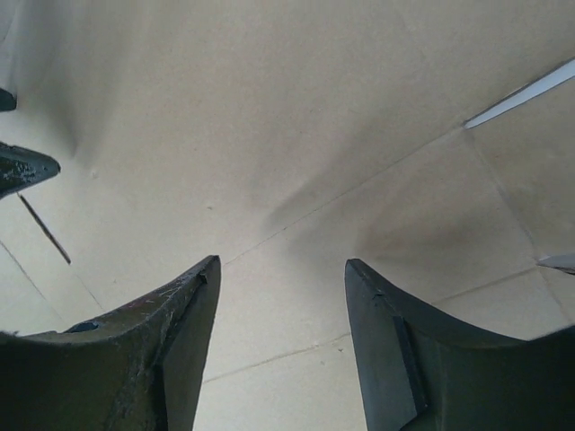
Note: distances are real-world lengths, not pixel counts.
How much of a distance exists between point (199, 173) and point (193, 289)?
84 mm

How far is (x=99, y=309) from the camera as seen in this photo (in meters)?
0.26

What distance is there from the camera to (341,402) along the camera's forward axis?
0.638ft

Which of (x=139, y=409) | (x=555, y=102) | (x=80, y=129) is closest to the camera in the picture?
(x=139, y=409)

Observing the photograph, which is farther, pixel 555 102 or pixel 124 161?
pixel 124 161

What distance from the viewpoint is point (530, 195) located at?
4.80 inches

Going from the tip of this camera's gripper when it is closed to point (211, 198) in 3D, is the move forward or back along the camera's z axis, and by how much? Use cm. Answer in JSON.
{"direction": "forward", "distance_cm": 3.1}

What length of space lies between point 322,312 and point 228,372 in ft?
0.29

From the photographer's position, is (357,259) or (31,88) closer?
(357,259)

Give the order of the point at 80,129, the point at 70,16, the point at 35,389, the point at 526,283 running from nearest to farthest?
the point at 35,389, the point at 526,283, the point at 70,16, the point at 80,129

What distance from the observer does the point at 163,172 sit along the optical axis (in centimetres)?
18.7

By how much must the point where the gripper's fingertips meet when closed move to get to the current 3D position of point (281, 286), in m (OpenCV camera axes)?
(0.001, 0.015, 0.033)

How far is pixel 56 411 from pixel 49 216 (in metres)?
0.24

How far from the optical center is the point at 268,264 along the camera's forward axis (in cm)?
18.0

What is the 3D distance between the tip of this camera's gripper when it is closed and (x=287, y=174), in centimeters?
4.1

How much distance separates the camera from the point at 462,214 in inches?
5.25

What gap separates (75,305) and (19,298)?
0.266 ft

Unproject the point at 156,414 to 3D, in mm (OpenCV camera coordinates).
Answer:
(-29, 44, 78)

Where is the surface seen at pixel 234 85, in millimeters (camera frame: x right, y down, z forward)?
(-23, -57, 152)

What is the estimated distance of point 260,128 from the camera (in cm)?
15.5

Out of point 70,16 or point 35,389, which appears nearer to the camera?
point 35,389

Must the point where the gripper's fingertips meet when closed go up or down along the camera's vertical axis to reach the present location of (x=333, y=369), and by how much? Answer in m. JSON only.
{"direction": "down", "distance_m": 0.061}

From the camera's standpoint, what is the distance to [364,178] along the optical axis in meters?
0.14

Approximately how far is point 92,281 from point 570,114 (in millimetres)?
281

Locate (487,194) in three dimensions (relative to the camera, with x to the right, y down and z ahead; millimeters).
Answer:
(73, -9, 127)

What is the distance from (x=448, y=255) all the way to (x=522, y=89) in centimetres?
6.4

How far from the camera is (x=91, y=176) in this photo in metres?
0.21
